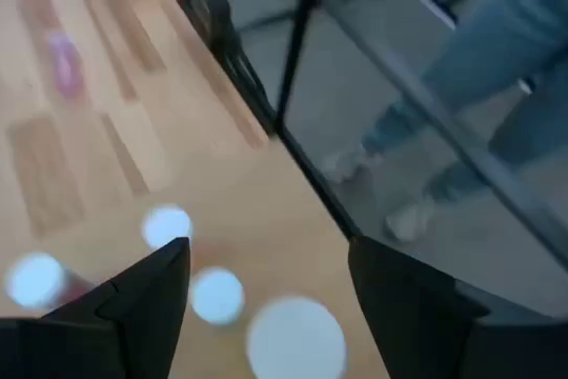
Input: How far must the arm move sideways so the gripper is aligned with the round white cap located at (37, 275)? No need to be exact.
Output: 0.11 m left
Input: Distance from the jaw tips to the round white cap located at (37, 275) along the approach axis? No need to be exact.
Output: 0.05 m
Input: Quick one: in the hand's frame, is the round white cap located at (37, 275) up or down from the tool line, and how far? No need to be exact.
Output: 0.04 m down
